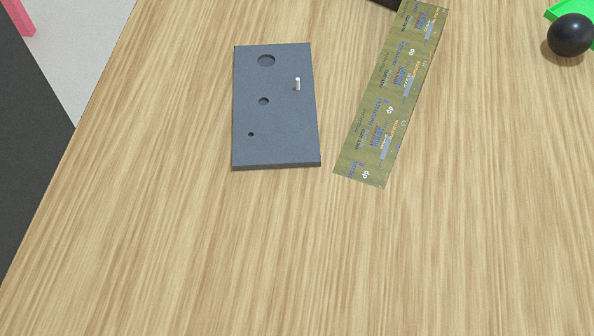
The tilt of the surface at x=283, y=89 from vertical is 90 deg.
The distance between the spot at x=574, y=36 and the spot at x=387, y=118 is 19.9 centimeters.
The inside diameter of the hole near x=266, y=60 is 1.8 centimeters.
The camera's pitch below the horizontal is 57 deg.
